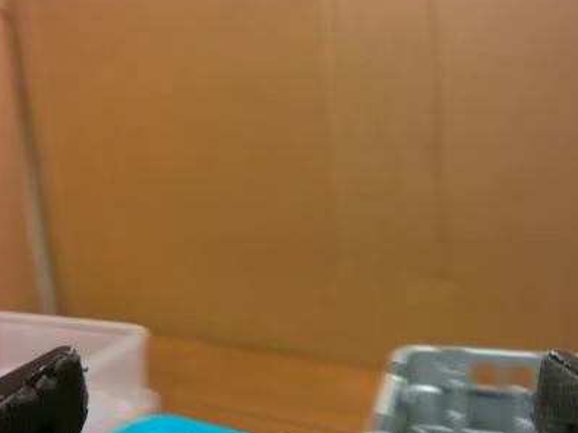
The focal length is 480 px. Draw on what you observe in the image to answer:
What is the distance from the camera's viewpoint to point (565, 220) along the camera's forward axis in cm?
53.0

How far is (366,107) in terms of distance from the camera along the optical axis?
62.3 centimetres

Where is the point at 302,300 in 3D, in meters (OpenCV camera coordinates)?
(0.021, 0.126, 0.720)

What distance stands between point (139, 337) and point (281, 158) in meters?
0.308

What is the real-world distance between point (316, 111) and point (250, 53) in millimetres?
140

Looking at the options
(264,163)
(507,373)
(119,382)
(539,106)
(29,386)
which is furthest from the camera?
(264,163)

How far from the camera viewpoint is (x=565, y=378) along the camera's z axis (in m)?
0.084

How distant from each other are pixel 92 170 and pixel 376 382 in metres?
0.641

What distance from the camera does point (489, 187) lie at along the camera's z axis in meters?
0.564

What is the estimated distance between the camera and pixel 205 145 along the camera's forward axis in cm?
76.6

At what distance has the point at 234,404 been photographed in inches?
24.07

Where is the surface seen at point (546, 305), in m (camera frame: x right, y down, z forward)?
(0.306, 0.105, 0.553)

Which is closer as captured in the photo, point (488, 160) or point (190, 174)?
point (488, 160)

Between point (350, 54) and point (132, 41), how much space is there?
40.7 centimetres

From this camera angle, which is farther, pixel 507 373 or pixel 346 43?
pixel 346 43

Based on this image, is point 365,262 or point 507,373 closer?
point 507,373

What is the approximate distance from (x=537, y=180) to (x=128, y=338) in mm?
516

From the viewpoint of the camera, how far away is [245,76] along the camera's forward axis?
709 mm

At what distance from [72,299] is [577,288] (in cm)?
91.6

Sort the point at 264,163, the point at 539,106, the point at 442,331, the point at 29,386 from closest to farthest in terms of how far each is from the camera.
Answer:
the point at 29,386 → the point at 539,106 → the point at 442,331 → the point at 264,163

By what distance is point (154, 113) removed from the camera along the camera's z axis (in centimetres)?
81.1

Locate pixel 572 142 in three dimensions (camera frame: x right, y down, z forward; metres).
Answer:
(0.318, -0.083, 0.512)

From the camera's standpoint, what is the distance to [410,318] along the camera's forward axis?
2.095 ft
